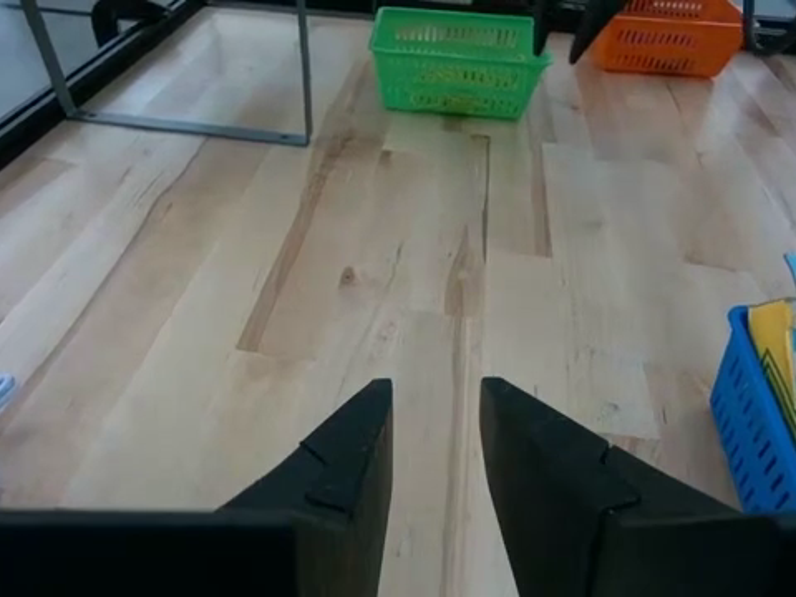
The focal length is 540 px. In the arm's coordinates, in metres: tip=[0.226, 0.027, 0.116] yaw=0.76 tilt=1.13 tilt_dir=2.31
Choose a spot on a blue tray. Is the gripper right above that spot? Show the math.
Blue tray: at (773, 490)
Going straight down, the gripper lands at: (406, 596)
Gap right in the image ≈ 0.141 m
Gap up in the image ≈ 0.030 m
Image right, in the arm's axes = (cos(yaw), sin(yaw)) = (cos(0.76), sin(0.76)) = (0.725, 0.689)
Image up, in the arm's axes = (-sin(yaw), cos(yaw)) = (-0.689, 0.725)
Move = gap right · image right + gap up · image up = 0.141 · (0.725, 0.689) + 0.030 · (-0.689, 0.725) = (0.082, 0.119) m
New position = tip + move = (0.226, 0.027) + (0.082, 0.119) = (0.308, 0.146) m
Distance to move = √(0.082² + 0.119²) = 0.145 m
Lined up (within 0.02 m)? 0.145 ≥ 0.02, so no
